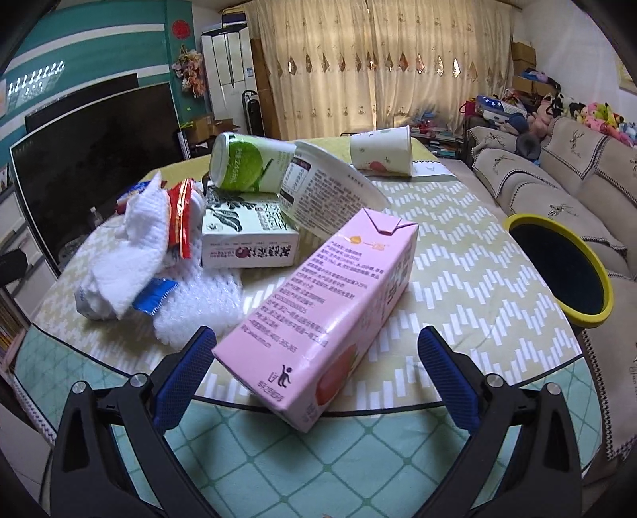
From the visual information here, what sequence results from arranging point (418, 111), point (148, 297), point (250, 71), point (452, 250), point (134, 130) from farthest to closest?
point (418, 111) → point (250, 71) → point (134, 130) → point (452, 250) → point (148, 297)

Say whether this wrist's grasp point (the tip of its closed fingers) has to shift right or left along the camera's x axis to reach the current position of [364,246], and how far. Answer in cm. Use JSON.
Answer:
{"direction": "right", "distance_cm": 2.4}

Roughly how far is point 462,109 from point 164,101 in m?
2.899

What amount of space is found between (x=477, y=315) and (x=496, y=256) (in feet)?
0.257

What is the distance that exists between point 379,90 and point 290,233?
9.287ft

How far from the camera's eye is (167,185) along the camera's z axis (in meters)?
0.424

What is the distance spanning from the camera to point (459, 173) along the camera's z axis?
67.26 inches

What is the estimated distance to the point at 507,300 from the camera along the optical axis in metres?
0.138

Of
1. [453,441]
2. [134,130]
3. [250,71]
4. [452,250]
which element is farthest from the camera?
[250,71]

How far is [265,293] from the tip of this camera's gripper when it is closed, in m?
0.059

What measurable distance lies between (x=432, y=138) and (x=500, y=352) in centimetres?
256.9

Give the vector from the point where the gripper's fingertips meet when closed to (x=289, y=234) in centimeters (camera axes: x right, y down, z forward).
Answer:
(-2.1, -5.6, 4.8)

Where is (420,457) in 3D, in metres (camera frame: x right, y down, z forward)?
(0.047, 0.090, 0.077)

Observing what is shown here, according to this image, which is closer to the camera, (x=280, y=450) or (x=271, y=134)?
(x=280, y=450)

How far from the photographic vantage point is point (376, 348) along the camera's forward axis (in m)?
0.128

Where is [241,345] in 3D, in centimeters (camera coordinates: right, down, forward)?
(-3.0, 3.4, 9.1)

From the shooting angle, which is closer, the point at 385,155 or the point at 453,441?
the point at 453,441

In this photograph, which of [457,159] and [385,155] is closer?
[385,155]

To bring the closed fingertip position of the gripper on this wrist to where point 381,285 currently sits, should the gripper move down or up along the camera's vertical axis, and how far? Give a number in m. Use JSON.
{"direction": "up", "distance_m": 0.026}

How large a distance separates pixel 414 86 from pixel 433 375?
9.531 feet

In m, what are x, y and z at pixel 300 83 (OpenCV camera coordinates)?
(-0.185, -2.004, 2.243)

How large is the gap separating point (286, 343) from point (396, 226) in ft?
0.301

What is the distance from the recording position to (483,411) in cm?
5.2

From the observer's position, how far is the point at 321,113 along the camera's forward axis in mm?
2452

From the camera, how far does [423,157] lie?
36.2cm

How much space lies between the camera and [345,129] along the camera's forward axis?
8.357ft

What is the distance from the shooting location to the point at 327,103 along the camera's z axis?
2376mm
